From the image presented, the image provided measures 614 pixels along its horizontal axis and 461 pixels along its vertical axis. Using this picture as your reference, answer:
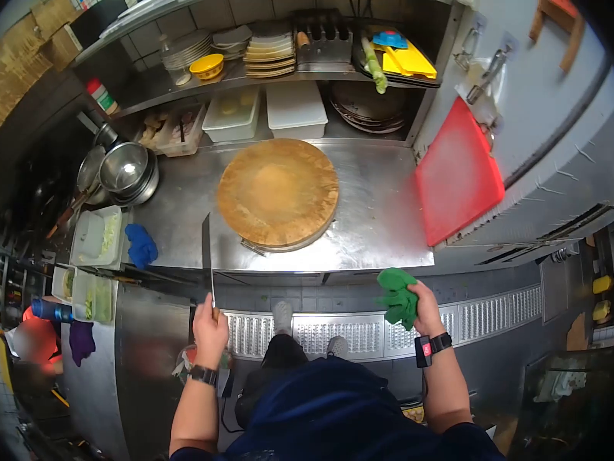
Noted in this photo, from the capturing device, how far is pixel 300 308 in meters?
1.407

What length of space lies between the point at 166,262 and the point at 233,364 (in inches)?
32.56

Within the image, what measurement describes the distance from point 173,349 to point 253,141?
1.138 metres

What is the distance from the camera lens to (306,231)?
64.4 centimetres

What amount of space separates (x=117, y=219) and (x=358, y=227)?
3.133ft

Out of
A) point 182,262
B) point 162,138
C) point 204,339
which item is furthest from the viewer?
point 162,138

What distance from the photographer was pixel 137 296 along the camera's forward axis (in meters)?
0.828

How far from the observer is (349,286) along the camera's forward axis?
54.31 inches

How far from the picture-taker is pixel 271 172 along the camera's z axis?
70.4cm

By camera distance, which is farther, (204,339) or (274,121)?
(274,121)

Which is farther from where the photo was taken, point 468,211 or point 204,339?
point 468,211

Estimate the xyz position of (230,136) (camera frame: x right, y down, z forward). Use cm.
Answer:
(-29.3, -36.4, 82.6)

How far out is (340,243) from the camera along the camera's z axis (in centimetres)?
74.2

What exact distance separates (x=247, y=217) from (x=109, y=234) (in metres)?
0.694

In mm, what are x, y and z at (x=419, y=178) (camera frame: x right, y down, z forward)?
(410, -184, 773)

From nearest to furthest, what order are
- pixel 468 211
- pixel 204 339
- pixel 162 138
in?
1. pixel 204 339
2. pixel 468 211
3. pixel 162 138

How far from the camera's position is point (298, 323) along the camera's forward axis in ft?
4.483

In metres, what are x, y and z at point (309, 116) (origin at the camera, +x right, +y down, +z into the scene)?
(0.013, -0.389, 0.742)

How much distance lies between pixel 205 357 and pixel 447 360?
50.3 cm

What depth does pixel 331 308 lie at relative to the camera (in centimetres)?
137.4

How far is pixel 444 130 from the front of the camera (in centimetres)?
54.7

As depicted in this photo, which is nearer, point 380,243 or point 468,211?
point 468,211

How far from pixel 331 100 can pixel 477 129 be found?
52.0 cm
